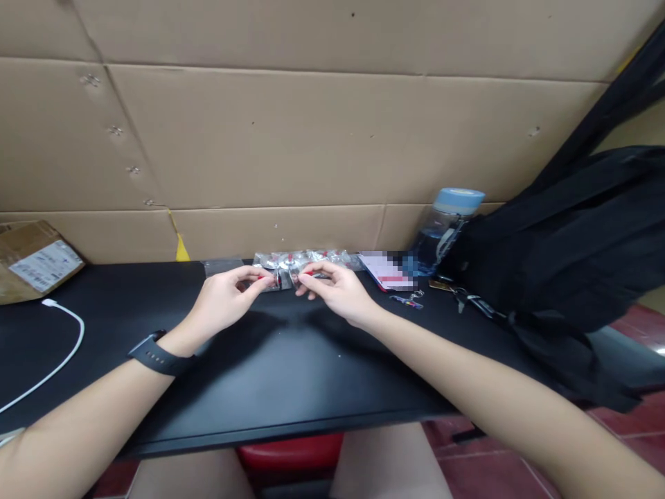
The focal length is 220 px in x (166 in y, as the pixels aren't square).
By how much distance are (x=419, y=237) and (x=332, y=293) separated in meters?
0.305

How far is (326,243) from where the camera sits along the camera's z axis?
1.798 feet

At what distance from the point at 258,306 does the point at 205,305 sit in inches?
5.76

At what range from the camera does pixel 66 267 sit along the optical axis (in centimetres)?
37.4

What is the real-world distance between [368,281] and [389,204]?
0.771 feet

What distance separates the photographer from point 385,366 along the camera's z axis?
1.047ft

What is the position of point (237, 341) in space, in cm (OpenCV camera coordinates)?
(-14.4, 18.4, 31.5)

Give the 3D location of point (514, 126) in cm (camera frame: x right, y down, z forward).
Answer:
(33.9, -30.9, 45.9)

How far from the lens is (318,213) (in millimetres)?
480

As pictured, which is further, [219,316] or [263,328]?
[263,328]

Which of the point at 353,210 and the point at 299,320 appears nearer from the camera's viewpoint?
the point at 299,320

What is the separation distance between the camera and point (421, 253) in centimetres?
53.1

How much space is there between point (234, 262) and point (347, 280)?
30.6 centimetres

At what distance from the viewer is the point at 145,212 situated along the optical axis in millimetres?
383

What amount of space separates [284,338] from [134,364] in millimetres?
186

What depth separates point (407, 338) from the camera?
0.914 ft

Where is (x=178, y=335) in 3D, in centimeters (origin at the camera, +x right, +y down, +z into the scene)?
(-17.6, 13.0, 22.8)

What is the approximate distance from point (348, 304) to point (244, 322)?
18.8cm

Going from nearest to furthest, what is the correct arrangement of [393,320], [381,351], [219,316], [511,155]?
[219,316]
[393,320]
[381,351]
[511,155]

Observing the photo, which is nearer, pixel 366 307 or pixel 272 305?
pixel 366 307

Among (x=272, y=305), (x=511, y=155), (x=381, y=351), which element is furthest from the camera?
(x=511, y=155)

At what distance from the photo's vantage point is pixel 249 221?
46.1 centimetres

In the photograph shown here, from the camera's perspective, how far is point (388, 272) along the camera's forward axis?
0.518 metres
